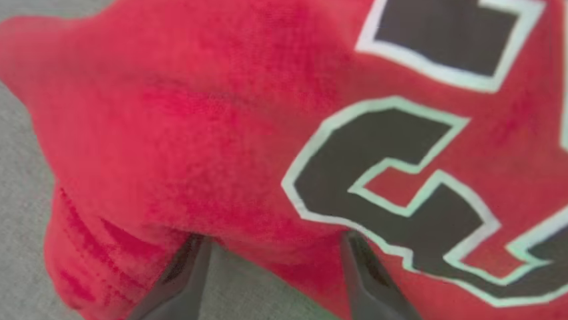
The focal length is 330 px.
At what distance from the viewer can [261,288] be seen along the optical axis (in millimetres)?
115

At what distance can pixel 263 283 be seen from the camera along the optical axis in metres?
0.116

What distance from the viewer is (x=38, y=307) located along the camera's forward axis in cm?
11.6

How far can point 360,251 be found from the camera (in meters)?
0.091

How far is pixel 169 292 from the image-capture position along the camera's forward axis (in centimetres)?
7.6

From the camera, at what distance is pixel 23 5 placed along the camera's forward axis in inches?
6.11

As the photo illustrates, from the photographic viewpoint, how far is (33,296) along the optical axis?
11.8 centimetres

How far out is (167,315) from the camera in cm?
7.2

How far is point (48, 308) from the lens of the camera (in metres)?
0.116
